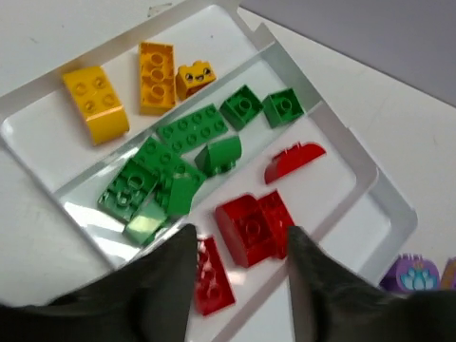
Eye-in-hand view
**In terms of the image's left and right, which way does the small green studded plastic brick at 239,109 go to reach the white tray at 341,198?
1. left 2. right**
2. right

**In this photo, which way must the round purple lego at 412,273 travel vertically to reach the small green studded plastic brick at 239,109: up or down?
1. down 2. up**
2. up

**From the camera's view, to reach the round purple lego at 412,273, which way must the white tray at 341,198 travel horizontally?
1. right 2. left**
1. right

**which way does the round purple lego at 412,273 need to move to get to the green lego at 282,104? left or right?
1. left 2. right**
1. left

**Hey, can you tell me if the small green studded plastic brick at 239,109 is wider than 24 mm?
1. No 2. Yes**
2. Yes

**In the image, should the round purple lego at 412,273 move up or down to reach the white tray at 341,198?
1. down 2. up**
2. up

